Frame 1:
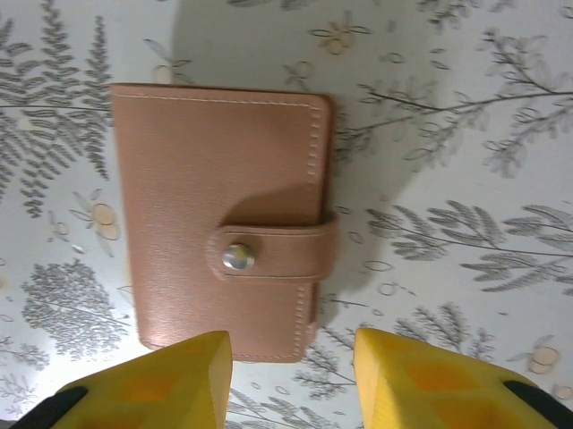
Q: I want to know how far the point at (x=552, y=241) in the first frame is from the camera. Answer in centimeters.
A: 12.5 centimetres.
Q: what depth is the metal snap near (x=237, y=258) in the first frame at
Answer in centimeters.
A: Approximately 11.6 centimetres.
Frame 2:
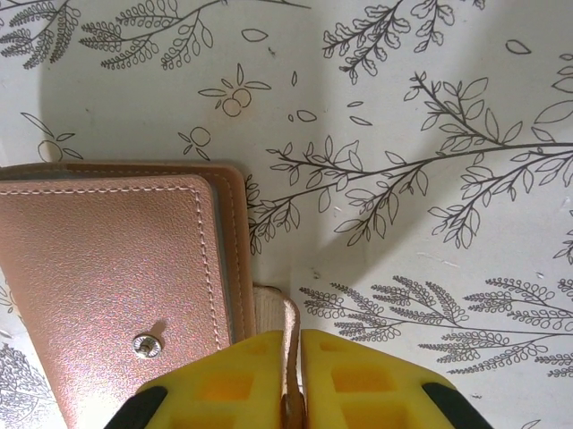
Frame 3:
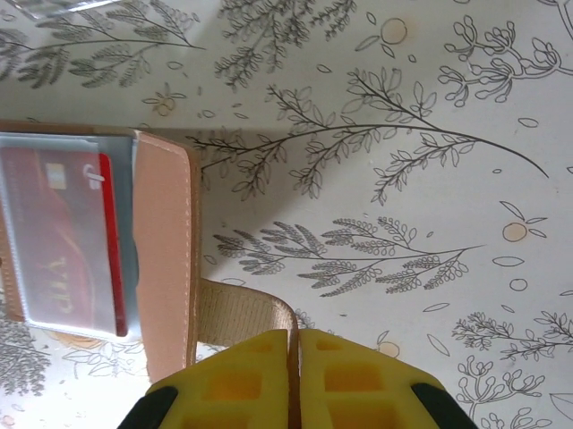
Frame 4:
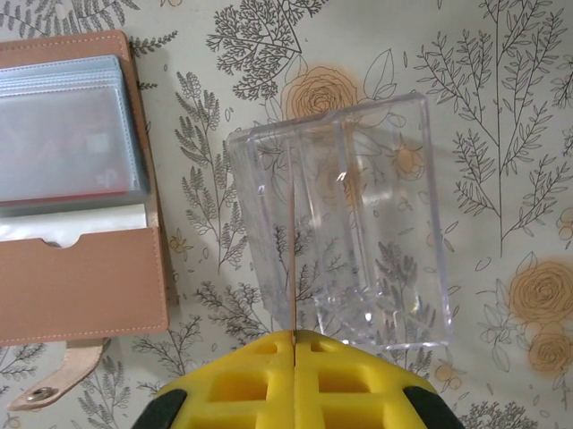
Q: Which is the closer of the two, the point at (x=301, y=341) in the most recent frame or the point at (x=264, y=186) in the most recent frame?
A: I'd say the point at (x=301, y=341) in the most recent frame.
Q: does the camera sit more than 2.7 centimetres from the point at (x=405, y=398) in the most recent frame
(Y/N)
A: Y
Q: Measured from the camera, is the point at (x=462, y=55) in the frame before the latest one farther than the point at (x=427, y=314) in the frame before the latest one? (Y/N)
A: N
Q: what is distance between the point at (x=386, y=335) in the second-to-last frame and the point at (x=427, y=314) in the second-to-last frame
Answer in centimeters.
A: Around 2.0 centimetres, point to point.
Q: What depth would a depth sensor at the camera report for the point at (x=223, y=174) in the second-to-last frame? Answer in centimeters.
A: The depth is 15.1 centimetres.
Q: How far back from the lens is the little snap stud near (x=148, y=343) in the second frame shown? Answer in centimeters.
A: 10.4 centimetres.
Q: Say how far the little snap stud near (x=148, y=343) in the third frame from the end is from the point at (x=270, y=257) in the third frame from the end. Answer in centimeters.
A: 4.5 centimetres
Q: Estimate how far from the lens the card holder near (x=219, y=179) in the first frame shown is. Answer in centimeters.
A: Maybe 11.3 centimetres.
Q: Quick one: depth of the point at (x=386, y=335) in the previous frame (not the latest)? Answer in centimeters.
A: Maybe 15.7 centimetres.
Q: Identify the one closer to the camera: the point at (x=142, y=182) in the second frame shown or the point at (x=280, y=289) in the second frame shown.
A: The point at (x=142, y=182) in the second frame shown sits closer.
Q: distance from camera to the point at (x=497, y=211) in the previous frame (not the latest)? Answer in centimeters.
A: Roughly 13.6 centimetres from the viewpoint.
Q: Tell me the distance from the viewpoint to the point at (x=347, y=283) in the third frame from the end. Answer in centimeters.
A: Depth: 10.8 centimetres.
